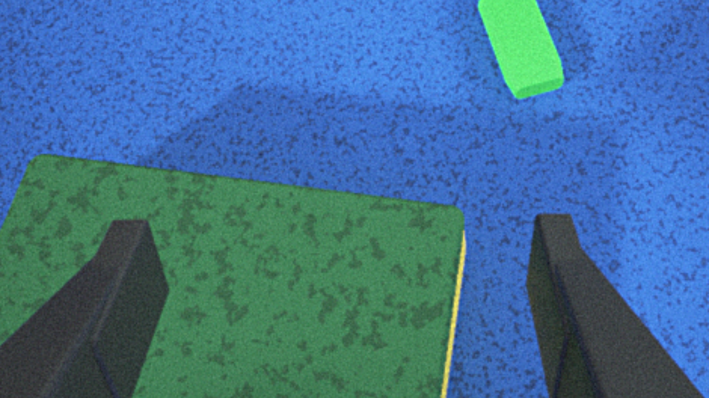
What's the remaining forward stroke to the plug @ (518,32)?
Approx. 9.8 cm.
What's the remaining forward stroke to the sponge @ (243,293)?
Approx. 2.1 cm.
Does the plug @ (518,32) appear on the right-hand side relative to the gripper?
Yes.
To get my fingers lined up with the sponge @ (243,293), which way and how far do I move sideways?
2.6 cm left, approximately.
